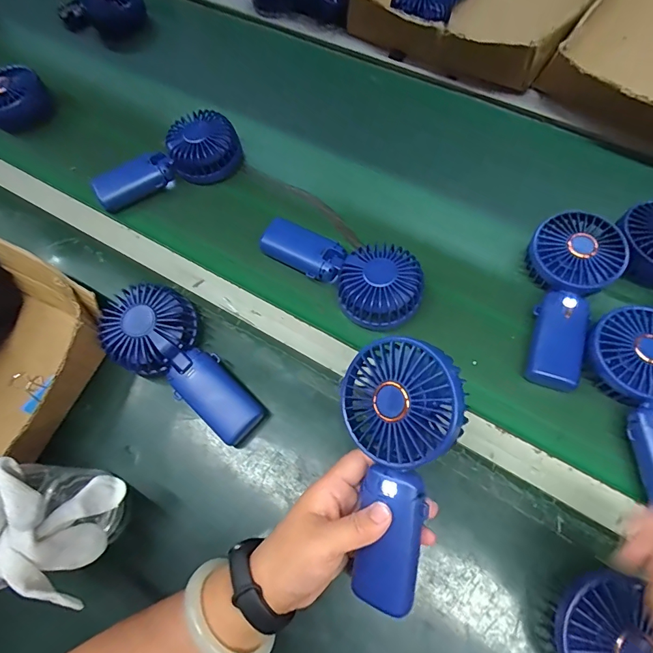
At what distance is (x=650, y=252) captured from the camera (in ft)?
1.321

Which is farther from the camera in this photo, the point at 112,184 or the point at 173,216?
the point at 173,216

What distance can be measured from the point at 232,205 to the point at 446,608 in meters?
0.520

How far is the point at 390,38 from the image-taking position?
57.6 cm

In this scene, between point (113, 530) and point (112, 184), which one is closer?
point (113, 530)

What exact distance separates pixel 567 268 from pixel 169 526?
0.448m

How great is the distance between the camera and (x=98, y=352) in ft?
1.322

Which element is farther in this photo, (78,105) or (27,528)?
(78,105)

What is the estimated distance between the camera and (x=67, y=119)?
0.598 metres

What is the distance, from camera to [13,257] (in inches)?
16.73

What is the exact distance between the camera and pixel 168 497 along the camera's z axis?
0.371 meters

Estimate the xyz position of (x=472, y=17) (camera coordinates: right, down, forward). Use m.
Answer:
(0.208, -0.440, 0.583)

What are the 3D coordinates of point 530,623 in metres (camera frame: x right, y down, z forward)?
(0.159, 0.232, 0.320)

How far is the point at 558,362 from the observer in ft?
1.263

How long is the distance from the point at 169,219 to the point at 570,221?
0.481 meters

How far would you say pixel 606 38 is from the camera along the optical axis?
57.5 cm

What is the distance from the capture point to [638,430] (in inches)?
13.85

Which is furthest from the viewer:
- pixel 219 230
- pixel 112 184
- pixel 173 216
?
pixel 219 230

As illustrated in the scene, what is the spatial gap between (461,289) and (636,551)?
0.515 meters

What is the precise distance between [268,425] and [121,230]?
286mm

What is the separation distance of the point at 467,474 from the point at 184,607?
243mm

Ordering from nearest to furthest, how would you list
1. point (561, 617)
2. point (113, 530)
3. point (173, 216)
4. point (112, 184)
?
point (561, 617) → point (113, 530) → point (112, 184) → point (173, 216)

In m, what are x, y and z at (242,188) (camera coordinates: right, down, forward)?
(-0.115, -0.188, 0.560)
